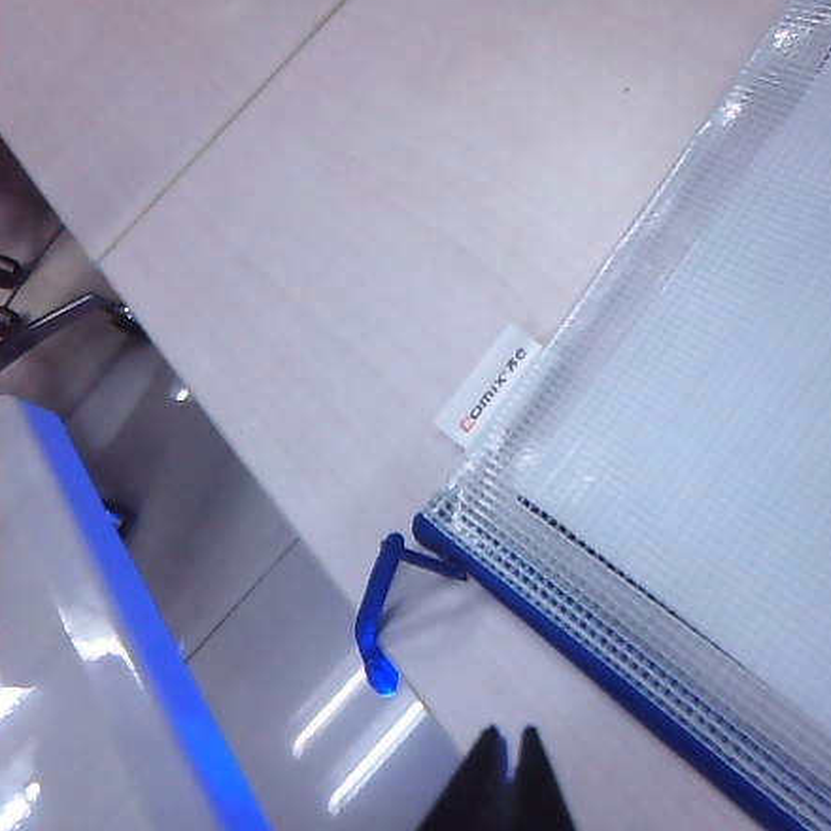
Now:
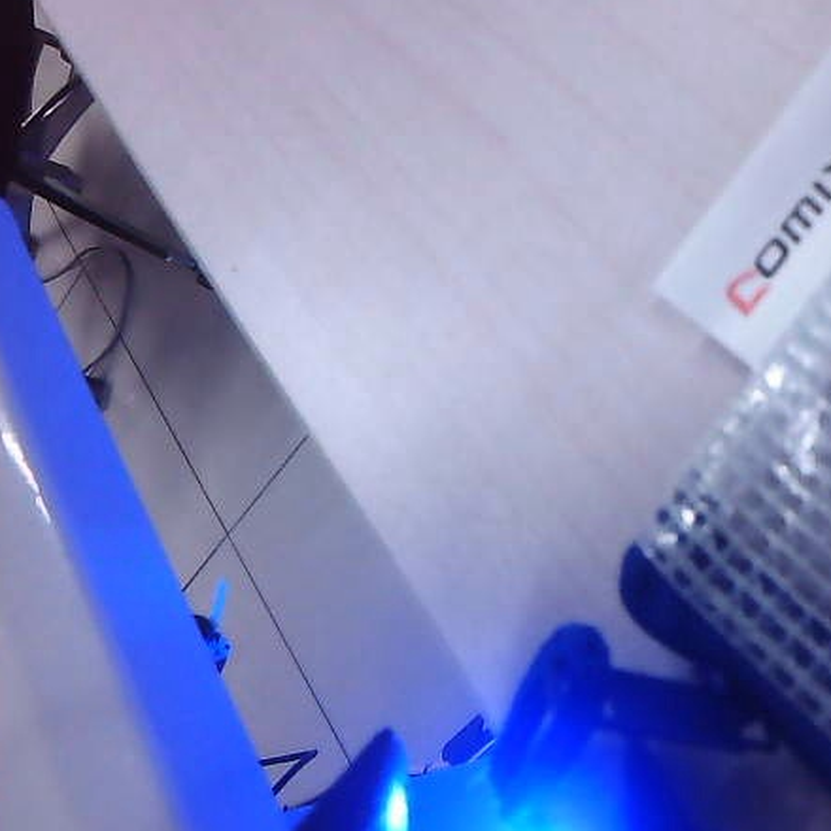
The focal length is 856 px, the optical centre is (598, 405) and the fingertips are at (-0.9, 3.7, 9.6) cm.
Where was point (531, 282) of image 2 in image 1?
[384, 425]
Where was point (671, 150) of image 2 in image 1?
[442, 375]
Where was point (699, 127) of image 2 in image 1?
[453, 367]
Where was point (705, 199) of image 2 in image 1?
[454, 392]
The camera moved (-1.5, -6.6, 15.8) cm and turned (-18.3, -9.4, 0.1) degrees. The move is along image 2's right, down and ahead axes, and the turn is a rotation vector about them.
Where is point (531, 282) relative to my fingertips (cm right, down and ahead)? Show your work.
Match in image 1: (384, 425)
Lens distortion: small
Without the rotation = (384, 425) rotated by (18.3, 9.4, -0.1) degrees = (523, 147)
Disparity in y = 147 − 282 = -135 px
Pixels from centre = 147 − 405 = -258 px
Depth = (focal length × move down − pixels from centre × move ahead) / disparity = (856 × (-6.6) − (-258) × 15.8) / (-135) = (-5649.6 − (-4076.4)) / (-135) = -1573.2 / (-135) = 11.7 cm
Right of the camera = (x − centre x) × depth / focal length = (531 − 598) × 11.7 / 856 = -0.9 cm
Down from the camera = (y − centre y) × depth / focal length = (282 − 405) × 11.7 / 856 = -1.7 cm
From the fingertips = (right, down, depth) − fingertips = (-0.9, -1.7, 11.7) − (-0.9, 3.7, 9.6) = (0.0, -5.4, 2.1) cm
Between the fingers? no
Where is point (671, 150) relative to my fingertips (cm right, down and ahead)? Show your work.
Match in image 1: (442, 375)
Lens distortion: small
Without the rotation = (442, 375) rotated by (18.3, 9.4, -0.1) degrees = (580, 91)
Disparity in x = 580 − 671 = -91 px
Pixels from centre = 580 − 598 = -18 px
Depth = (focal length × move right − pixels from centre × move ahead) / disparity = (856 × (-1.5) − (-18) × 15.8) / (-91) = (-1284 − (-284.4)) / (-91) = -999.6 / (-91) = 11.0 cm
Right of the camera = (x − centre x) × depth / focal length = (671 − 598) × 11.0 / 856 = 0.9 cm
Down from the camera = (y − centre y) × depth / focal length = (150 − 405) × 11.0 / 856 = -3.3 cm
From the fingertips = (right, down, depth) − fingertips = (0.9, -3.3, 11.0) − (-0.9, 3.7, 9.6) = (1.8, -7.0, 1.4) cm
Between the fingers? no
